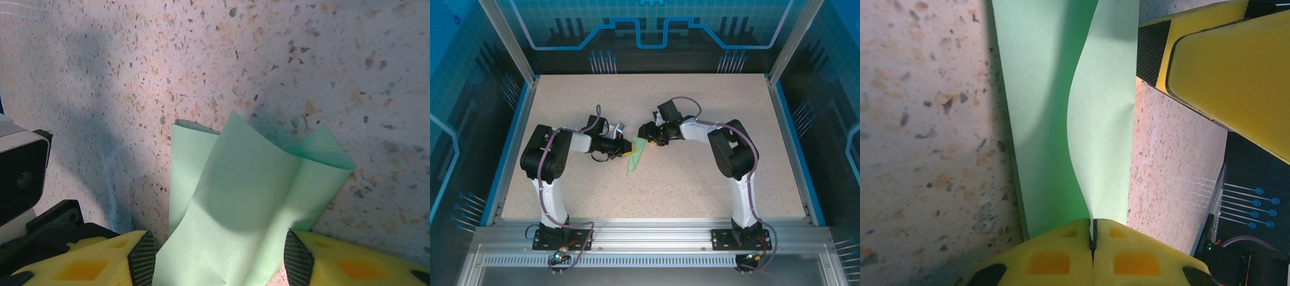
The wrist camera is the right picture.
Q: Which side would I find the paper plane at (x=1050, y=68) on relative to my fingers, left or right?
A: left
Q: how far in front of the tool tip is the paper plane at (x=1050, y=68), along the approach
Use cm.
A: 1.1 cm
